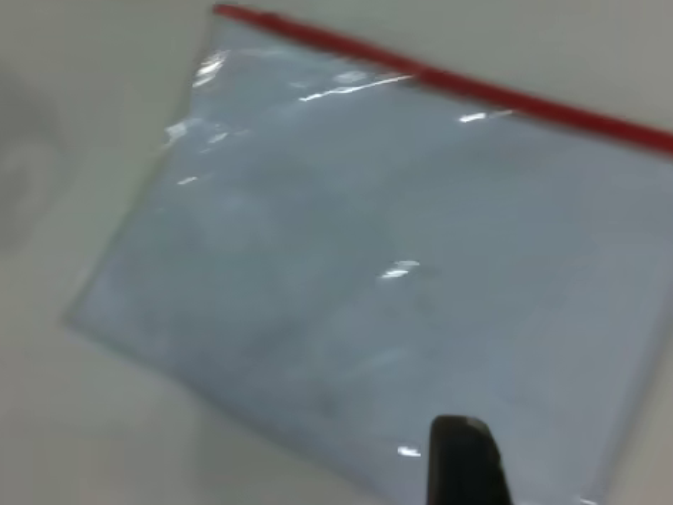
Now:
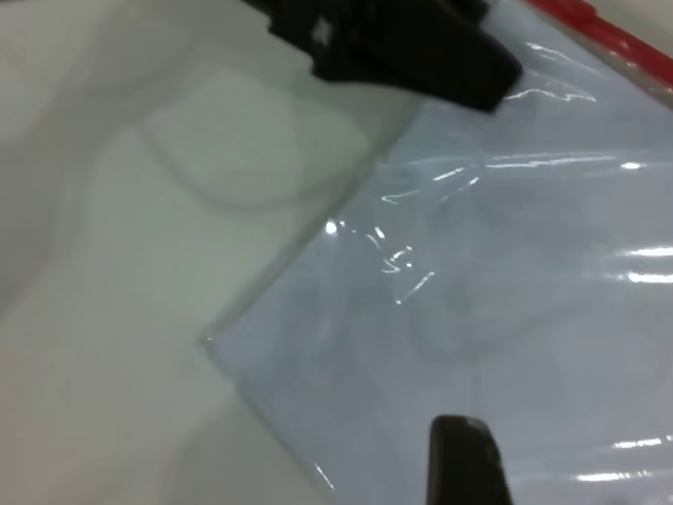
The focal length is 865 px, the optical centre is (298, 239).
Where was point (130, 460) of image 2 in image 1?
[37, 386]
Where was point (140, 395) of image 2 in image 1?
[41, 337]
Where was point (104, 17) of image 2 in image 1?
out of view
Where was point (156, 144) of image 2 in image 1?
[38, 150]
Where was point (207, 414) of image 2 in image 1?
[96, 339]
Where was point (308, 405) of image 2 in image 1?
[173, 316]
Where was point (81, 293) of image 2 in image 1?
out of view
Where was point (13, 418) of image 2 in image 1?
out of view
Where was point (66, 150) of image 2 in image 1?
out of view
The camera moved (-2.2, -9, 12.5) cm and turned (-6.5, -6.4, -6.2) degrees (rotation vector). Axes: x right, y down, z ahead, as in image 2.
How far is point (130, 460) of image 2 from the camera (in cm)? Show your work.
Same point in image 1: (37, 386)
Lens distortion: small
Without the rotation = (37, 386) rotated by (6.5, 6.4, 6.2) degrees = (133, 261)
Shift in y = 261 − 460 = -199 px
Pixels from centre = 261 − 239 = 22 px
Depth = (focal length × move down − pixels from centre × move ahead) ÷ shift = (865 × (-9) − 22 × 12.5) ÷ (-199) = (-7785 − 275) ÷ (-199) = -8060 ÷ (-199) = 40.5 cm
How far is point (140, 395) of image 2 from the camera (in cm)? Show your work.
Same point in image 1: (41, 337)
Lens distortion: small
Without the rotation = (41, 337) rotated by (6.5, 6.4, 6.2) degrees = (141, 215)
Shift in y = 215 − 395 = -180 px
Pixels from centre = 215 − 239 = -24 px
Depth = (focal length × move down − pixels from centre × move ahead) ÷ shift = (865 × (-9) − (-24) × 12.5) ÷ (-180) = (-7785 − (-300)) ÷ (-180) = -7485 ÷ (-180) = 41.6 cm
